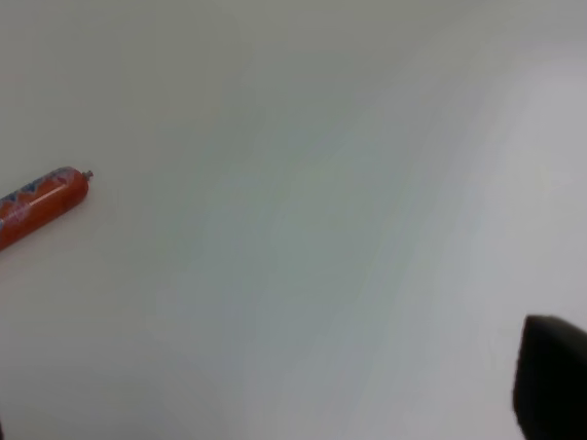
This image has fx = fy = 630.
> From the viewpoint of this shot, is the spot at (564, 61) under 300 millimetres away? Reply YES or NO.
NO.
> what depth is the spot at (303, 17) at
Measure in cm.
58.6 centimetres.
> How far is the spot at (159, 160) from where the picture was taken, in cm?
48.8 centimetres.
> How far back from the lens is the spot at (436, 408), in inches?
14.9 inches.
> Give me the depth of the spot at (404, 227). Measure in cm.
45.4 centimetres.
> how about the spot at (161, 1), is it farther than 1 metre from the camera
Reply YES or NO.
NO.
